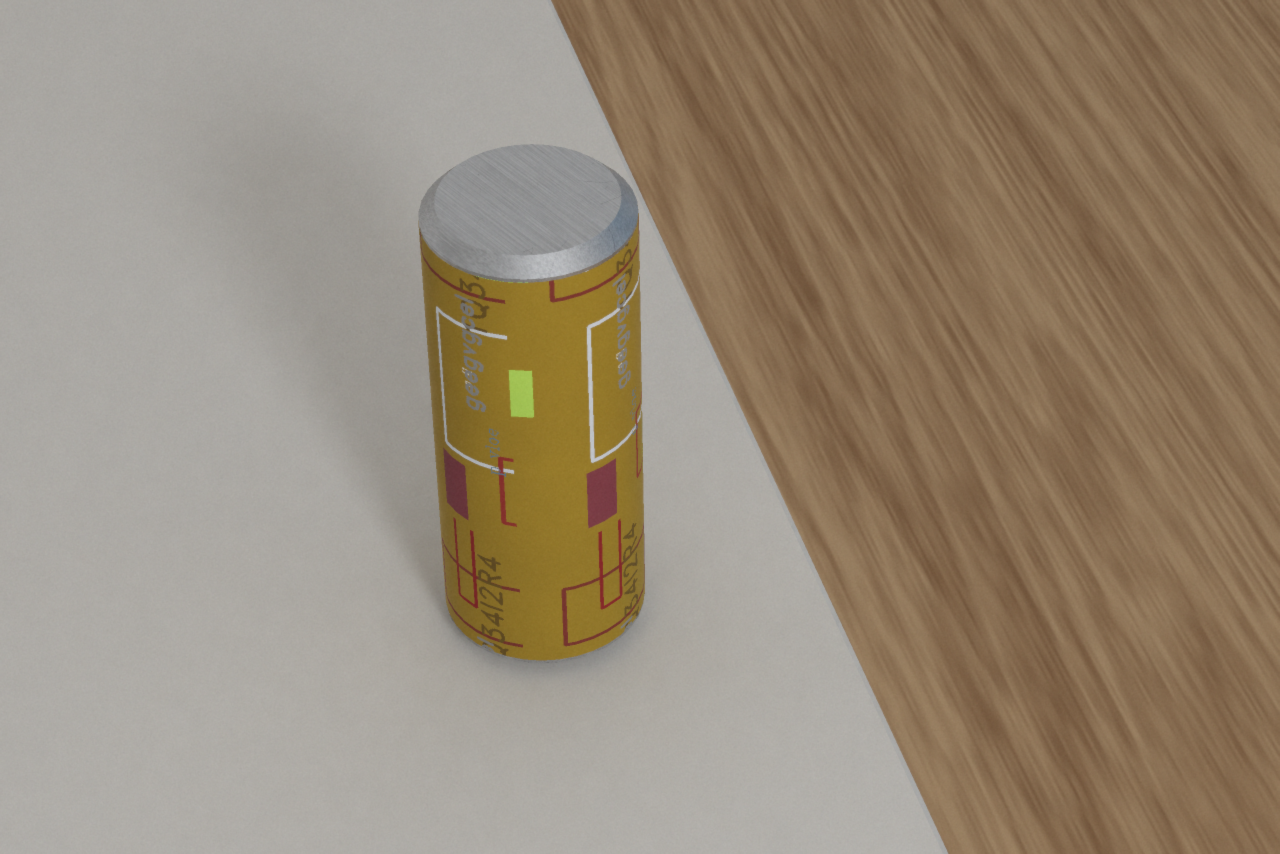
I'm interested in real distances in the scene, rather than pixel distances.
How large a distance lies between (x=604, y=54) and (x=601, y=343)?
1434 mm

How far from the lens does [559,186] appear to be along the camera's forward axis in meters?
0.76

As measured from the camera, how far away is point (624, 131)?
2107mm

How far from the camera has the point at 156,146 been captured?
101.0 cm

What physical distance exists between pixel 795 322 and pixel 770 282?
0.140 ft

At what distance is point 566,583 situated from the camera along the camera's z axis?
807 millimetres

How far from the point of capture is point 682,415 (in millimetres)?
906

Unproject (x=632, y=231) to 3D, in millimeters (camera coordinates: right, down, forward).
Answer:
(-2, -47, 756)

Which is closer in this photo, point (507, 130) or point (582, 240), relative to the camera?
point (582, 240)

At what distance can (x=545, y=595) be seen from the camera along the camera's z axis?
0.81 meters

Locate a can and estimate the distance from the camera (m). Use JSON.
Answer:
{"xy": [536, 399], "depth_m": 0.767}

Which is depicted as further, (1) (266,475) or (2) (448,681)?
(1) (266,475)

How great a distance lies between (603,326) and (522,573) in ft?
0.26

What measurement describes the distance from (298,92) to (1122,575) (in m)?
0.85

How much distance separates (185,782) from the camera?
2.622 ft

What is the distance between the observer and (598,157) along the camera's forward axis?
3.290ft

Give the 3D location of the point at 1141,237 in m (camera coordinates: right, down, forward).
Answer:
(0.318, -0.120, 2.011)

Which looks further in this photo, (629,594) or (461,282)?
(629,594)
